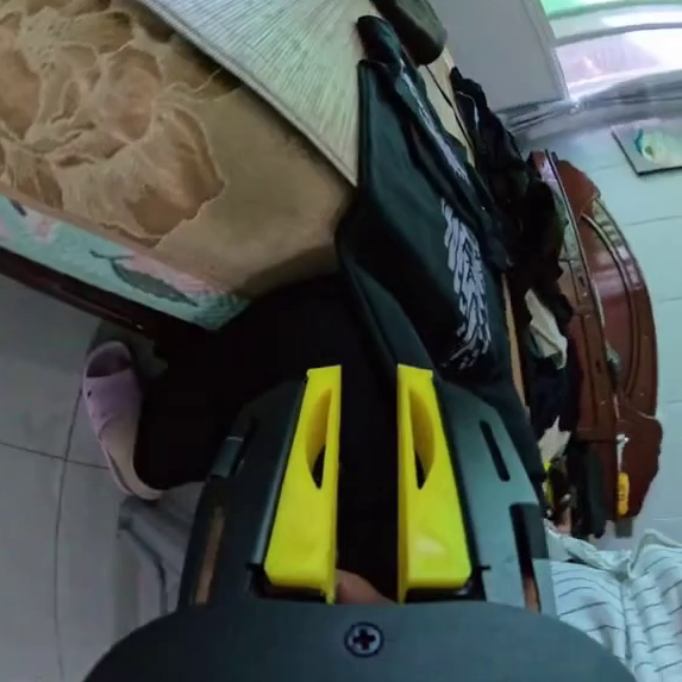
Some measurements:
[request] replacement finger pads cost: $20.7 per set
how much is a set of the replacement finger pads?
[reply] A set costs $20.7.
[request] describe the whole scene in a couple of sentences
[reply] A black gripper with two yellow fingers fills the lower part of a tilted indoor view. Black clothing with a white print lies along the edge of what looks like a bed with a beige floral cover and a pale ribbed mat, and more dark clothes are heaped near a reddish-brown wooden headboard. A foot or leg in black with a pinkish-purple slipper is on the grey tiled floor at left.
[request] distance from camera to the spot at 382,367 in cm? Just the number.
[reply] 24.1
[request] If you measured from the camera, would the spot at 443,296 or the spot at 211,554 be closer?
[reply] spot at 211,554
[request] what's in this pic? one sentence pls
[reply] A gripper with yellow fingers is pointed at black clothing with a white print, beside what looks like a bed in a cluttered room.
[request] The black long sleeve located at 436,238 and the spot at 425,280: distance in cm? Just the number.
[reply] 8.5
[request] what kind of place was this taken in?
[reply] It looks like a bedroom with a grey tiled floor.
[request] How far back from the lens is the black long sleeve located at 436,238 in cm? Just the number.
[reply] 43.1
